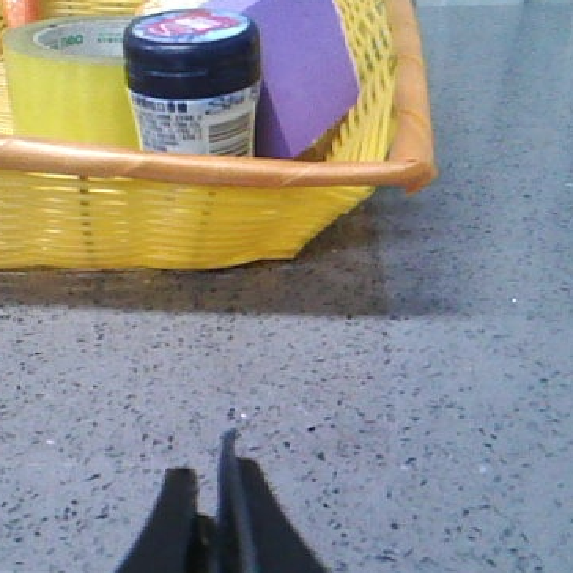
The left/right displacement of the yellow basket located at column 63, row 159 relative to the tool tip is 46 millimeters to the left.
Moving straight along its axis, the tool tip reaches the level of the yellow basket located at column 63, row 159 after 140 millimeters.
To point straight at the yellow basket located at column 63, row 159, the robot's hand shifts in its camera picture up.
